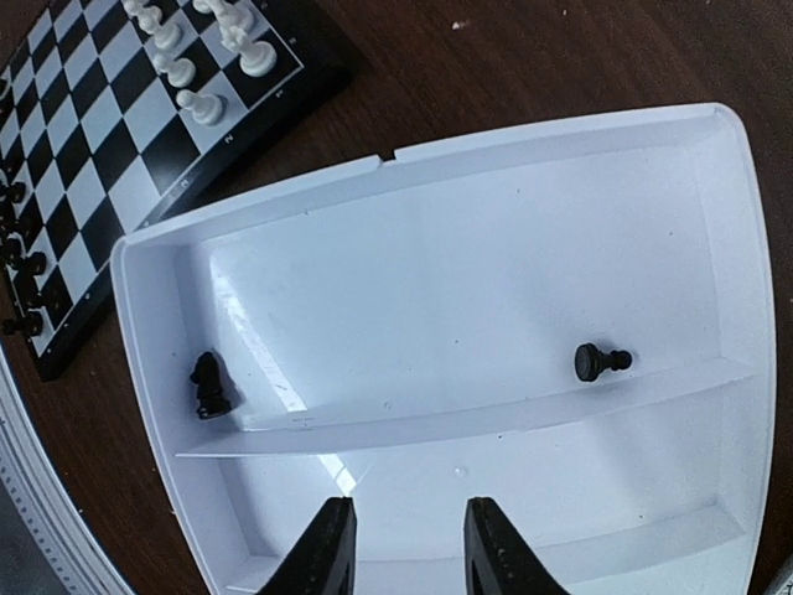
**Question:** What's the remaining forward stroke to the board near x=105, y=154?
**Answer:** Around 14.3 centimeters to go.

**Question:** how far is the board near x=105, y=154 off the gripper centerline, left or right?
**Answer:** Maybe 17.2 centimeters to the left.

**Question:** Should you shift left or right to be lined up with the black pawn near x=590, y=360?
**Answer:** Right for the black pawn near x=590, y=360.

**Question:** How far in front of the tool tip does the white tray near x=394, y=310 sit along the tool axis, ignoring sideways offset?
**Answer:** About 9.8 centimeters.

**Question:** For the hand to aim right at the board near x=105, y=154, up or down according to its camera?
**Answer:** Nudge it up.

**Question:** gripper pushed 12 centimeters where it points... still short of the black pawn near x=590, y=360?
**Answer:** no

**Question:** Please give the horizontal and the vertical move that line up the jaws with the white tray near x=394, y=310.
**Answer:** Jog 0.5 centimeters to the left and 0.9 centimeters up.

